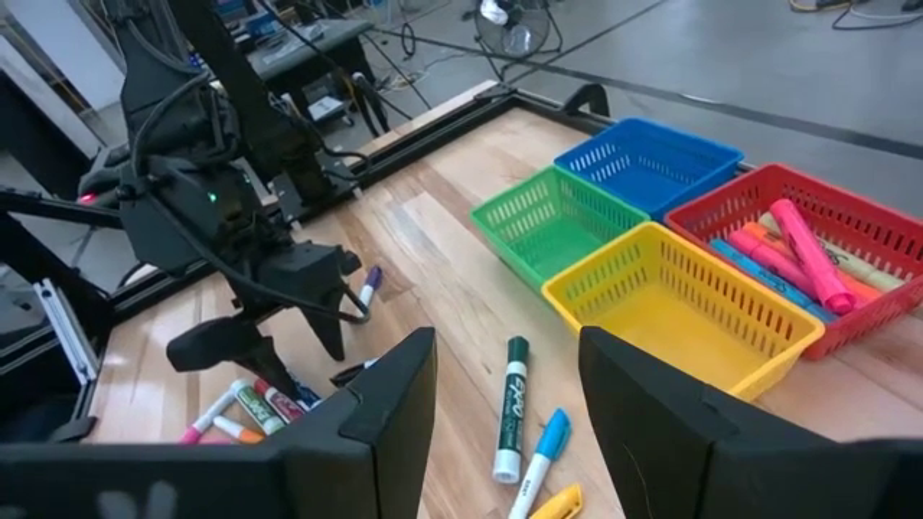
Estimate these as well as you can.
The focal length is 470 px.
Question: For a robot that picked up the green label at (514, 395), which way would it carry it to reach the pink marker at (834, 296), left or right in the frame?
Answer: right

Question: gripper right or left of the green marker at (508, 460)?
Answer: left

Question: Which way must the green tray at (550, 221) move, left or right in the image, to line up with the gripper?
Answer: left

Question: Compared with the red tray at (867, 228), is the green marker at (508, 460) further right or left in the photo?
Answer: left

